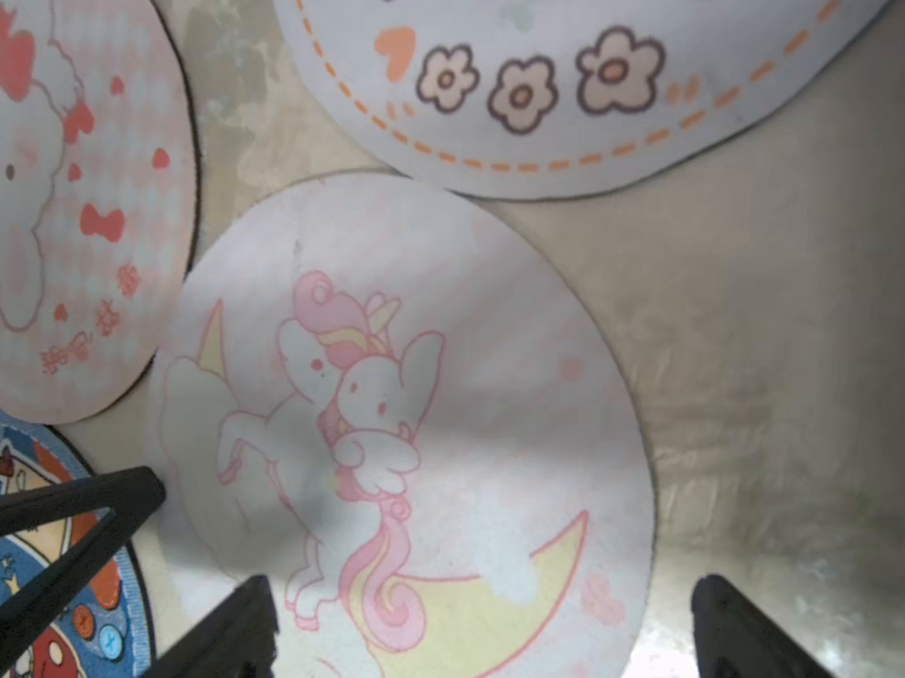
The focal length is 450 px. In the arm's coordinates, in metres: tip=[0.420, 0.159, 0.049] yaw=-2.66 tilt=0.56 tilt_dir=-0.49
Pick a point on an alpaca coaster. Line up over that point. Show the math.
Alpaca coaster: at (544, 74)
Going straight down, the gripper lands at: (528, 543)
Gap right in the picture ≈ 0.005 m
Gap up in the picture ≈ 0.118 m
Picture right, in the arm's axes = (cos(yaw), sin(yaw)) = (cos(-2.66), sin(-2.66)) = (-0.886, -0.463)
Picture up, in the arm's axes = (-sin(yaw), cos(yaw)) = (0.463, -0.886)
Move = gap right × picture right + gap up × picture up = 0.005 × (-0.886, -0.463) + 0.118 × (0.463, -0.886) = (0.050, -0.107) m
Goal = tip + move = (0.420, 0.159) + (0.050, -0.107) = (0.470, 0.052) m
Distance to move = √(0.050² + (-0.107)²) = 0.118 m
Lined up before the move (within 0.02 m)? 0.118 ≥ 0.02, so no
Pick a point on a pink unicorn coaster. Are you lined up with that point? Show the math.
Pink unicorn coaster: at (396, 453)
Going straight down, the gripper lands at: (528, 543)
Gap right in the picture ≈ -0.041 m
Gap up in the picture ≈ 0.020 m
Picture right, in the arm's axes = (cos(yaw), sin(yaw)) = (cos(-2.66), sin(-2.66)) = (-0.886, -0.463)
Picture up, in the arm's axes = (-sin(yaw), cos(yaw)) = (0.463, -0.886)
Move = gap right × picture right + gap up × picture up = -0.041 × (-0.886, -0.463) + 0.020 × (0.463, -0.886) = (0.046, 0.001) m
Goal = tip + move = (0.420, 0.159) + (0.046, 0.001) = (0.466, 0.160) m
Distance to move = √(0.046² + 0.001²) = 0.046 m
Lined up (within 0.02 m)? 0.046 ≥ 0.02, so no
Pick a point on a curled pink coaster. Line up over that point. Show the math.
Curled pink coaster: at (57, 163)
Going straight down, the gripper lands at: (528, 543)
Gap right in the picture ≈ -0.193 m
Gap up in the picture ≈ 0.119 m
Picture right, in the arm's axes = (cos(yaw), sin(yaw)) = (cos(-2.66), sin(-2.66)) = (-0.886, -0.463)
Picture up, in the arm's axes = (-sin(yaw), cos(yaw)) = (0.463, -0.886)
Move = gap right × picture right + gap up × picture up = -0.193 × (-0.886, -0.463) + 0.119 × (0.463, -0.886) = (0.226, -0.016) m
Goal = tip + move = (0.420, 0.159) + (0.226, -0.016) = (0.646, 0.143) m
Distance to move = √(0.226² + (-0.016)²) = 0.227 m
Lined up before the move (within 0.02 m)? 0.227 ≥ 0.02, so no
